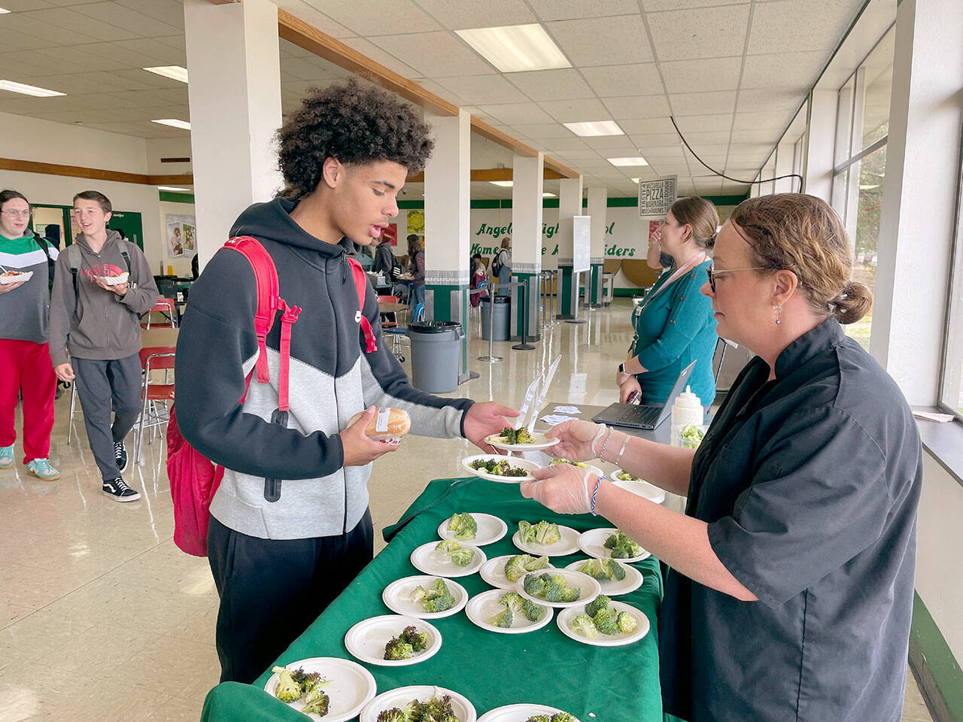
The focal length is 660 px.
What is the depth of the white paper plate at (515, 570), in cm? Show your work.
Endpoints: (487, 583), (543, 555)
Real span ≈ 14.2 cm
Span in the image = √((543 - 487)² + (583 - 555)²) = 63 px
Depth = focal length × real span / span in the image = 660 × 14.2 / 63 = 148.8 cm
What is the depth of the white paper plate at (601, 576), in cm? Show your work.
Endpoints: (569, 564), (639, 587)
Real span ≈ 16.5 cm
Span in the image = √((639 - 569)² + (587 - 564)²) = 74 px
Depth = focal length × real span / span in the image = 660 × 16.5 / 74 = 147.2 cm
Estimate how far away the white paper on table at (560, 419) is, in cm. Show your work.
Endpoints: (542, 421), (576, 418)
Real span ≈ 13.8 cm
Span in the image = √((576 - 542)² + (421 - 418)²) = 34 px
Depth = focal length × real span / span in the image = 660 × 13.8 / 34 = 267.9 cm
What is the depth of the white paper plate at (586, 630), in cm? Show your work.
Endpoints: (556, 621), (649, 621)
Real span ≈ 17.9 cm
Span in the image = 649 - 556 = 93 px
Depth = focal length × real span / span in the image = 660 × 17.9 / 93 = 127.0 cm
